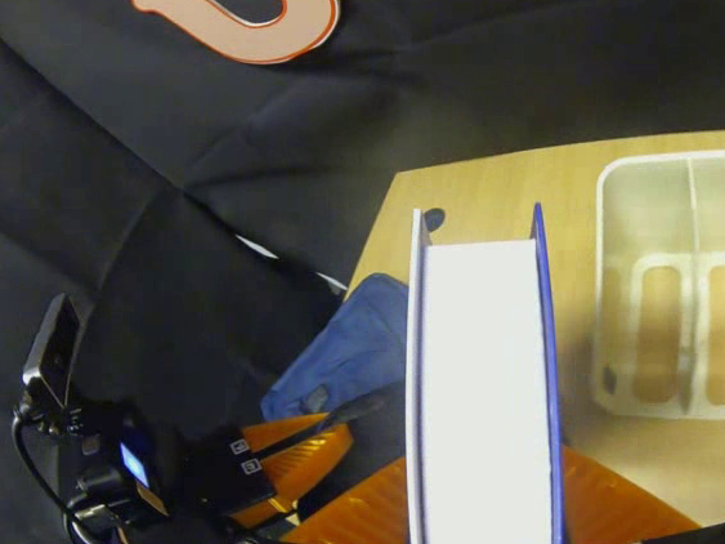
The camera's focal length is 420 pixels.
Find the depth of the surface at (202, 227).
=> approx. 32.3 in
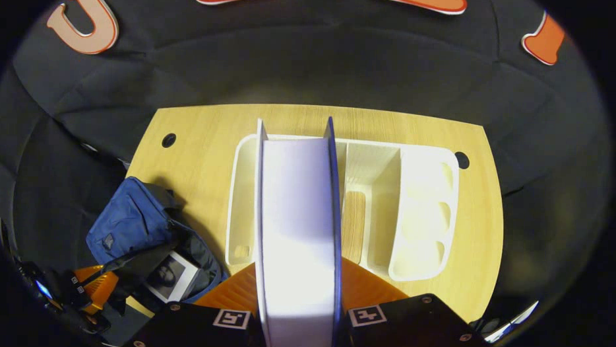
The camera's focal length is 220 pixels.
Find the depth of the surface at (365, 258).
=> approx. 15.4 in
